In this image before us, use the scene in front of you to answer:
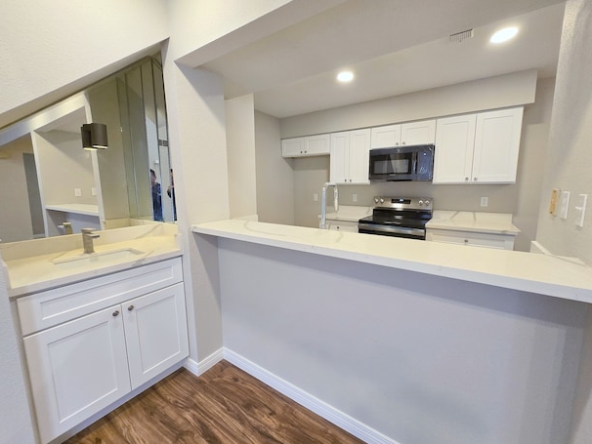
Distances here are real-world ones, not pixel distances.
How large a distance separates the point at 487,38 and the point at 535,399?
7.98ft

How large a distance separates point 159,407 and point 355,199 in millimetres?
3403

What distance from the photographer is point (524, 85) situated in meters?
2.47

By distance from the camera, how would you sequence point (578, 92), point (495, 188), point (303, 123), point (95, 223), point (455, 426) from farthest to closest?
point (303, 123) > point (495, 188) > point (95, 223) > point (455, 426) > point (578, 92)

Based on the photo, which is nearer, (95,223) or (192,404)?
(192,404)

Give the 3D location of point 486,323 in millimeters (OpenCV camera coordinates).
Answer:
(756, 401, 978)

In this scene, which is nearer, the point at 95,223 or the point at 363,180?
the point at 95,223

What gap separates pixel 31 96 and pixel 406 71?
2.87 metres

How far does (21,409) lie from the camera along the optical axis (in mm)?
1121

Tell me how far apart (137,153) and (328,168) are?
282cm

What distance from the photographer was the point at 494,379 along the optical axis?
38.9 inches

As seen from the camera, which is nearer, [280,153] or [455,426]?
[455,426]

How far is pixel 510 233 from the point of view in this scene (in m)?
2.50

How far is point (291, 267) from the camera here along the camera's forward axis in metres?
1.54

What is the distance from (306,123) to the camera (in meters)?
4.00

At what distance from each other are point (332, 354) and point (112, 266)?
4.44ft

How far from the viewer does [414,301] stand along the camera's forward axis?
1.13 meters

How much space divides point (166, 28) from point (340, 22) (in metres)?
1.10

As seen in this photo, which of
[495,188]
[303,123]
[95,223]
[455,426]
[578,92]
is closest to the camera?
[578,92]

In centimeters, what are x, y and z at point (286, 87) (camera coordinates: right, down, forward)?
(-10, -157, 290)

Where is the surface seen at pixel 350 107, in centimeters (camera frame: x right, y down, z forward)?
(78, -164, 356)

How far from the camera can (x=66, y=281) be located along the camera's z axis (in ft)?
4.24

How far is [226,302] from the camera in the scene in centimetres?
198
